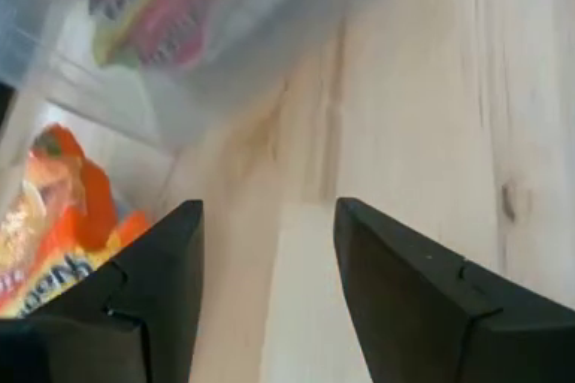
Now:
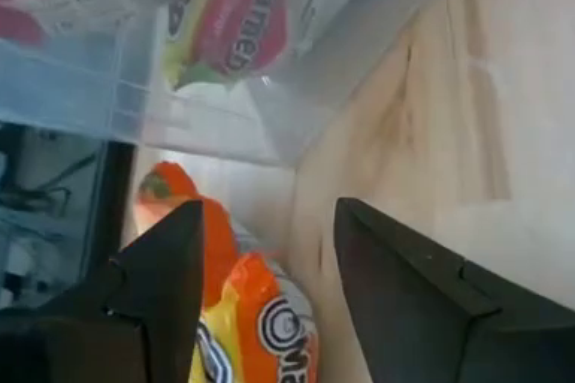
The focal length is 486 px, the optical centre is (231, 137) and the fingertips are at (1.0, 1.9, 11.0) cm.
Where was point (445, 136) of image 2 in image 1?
[300, 155]
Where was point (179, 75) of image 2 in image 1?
[108, 54]
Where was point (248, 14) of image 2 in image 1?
[178, 20]
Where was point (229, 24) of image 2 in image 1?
[160, 24]
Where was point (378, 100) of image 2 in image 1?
[254, 116]
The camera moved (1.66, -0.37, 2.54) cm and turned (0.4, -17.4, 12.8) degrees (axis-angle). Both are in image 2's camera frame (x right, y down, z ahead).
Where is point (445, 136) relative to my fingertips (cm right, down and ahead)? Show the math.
In image 1: (300, 155)
Lens distortion: small
Without the rotation = (300, 155) rotated by (-0.4, 17.4, -12.8) degrees = (464, 125)
Shift in x = 464 − 445 = 19 px
Pixels from centre = 464 − 231 = 233 px
Depth = (focal length × move right − pixels from centre × move ahead) ÷ shift = (486 × 1.66 − 233 × 2.54) ÷ 19 = (806.76 − 591.82) ÷ 19 = 214.94 ÷ 19 = 11.3 cm
Right of the camera = (x − centre x) × depth ÷ focal length = (445 − 231) × 11.3 ÷ 486 = 5.0 cm
Down from the camera = (y − centre y) × depth ÷ focal length = (136 − 137) × 11.3 ÷ 486 = 0.0 cm
From the fingertips = (right, down, depth) − fingertips = (5.0, 0.0, 11.3) − (1.0, 1.9, 11.0) = (4.0, -1.9, 0.3) cm
Between the fingers? maybe
